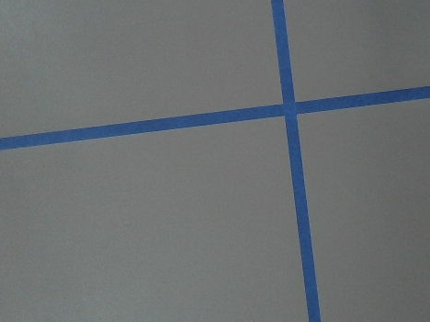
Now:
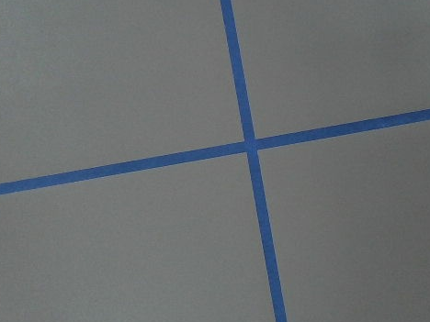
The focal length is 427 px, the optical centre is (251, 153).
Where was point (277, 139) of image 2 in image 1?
[319, 104]
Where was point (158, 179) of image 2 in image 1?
[186, 140]
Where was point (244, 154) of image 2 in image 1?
[282, 118]
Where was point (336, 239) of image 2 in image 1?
[377, 216]
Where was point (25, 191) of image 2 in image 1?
[39, 146]
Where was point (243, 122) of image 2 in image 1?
[282, 82]
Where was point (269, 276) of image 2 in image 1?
[302, 252]
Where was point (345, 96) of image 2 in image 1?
[397, 60]
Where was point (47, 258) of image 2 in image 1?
[61, 220]
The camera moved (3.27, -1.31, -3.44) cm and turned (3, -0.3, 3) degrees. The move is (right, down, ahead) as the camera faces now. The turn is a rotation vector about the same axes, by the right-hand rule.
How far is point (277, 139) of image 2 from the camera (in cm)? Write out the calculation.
In image 1: (319, 104)
Lens distortion: small
Without the rotation = (319, 104) rotated by (-3, 0.3, -3) degrees = (319, 123)
Disparity in x = 319 - 277 = 42 px
Pixels from centre = 319 - 251 = 68 px
Depth = (focal length * move right - pixels from centre * move ahead) / disparity = (427 * 3.27 - 68 * (-3.44)) / 42 = (1396.29 - (-233.92)) / 42 = 1630.21 / 42 = 38.8 cm
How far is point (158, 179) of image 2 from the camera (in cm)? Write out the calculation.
In image 1: (186, 140)
Lens distortion: small
Without the rotation = (186, 140) rotated by (-3, 0.3, -3) degrees = (188, 166)
Disparity in x = 188 - 158 = 30 px
Pixels from centre = 188 - 251 = -63 px
Depth = (focal length * move right - pixels from centre * move ahead) / disparity = (427 * 3.27 - (-63) * (-3.44)) / 30 = (1396.29 - 216.72) / 30 = 1179.57 / 30 = 39.3 cm
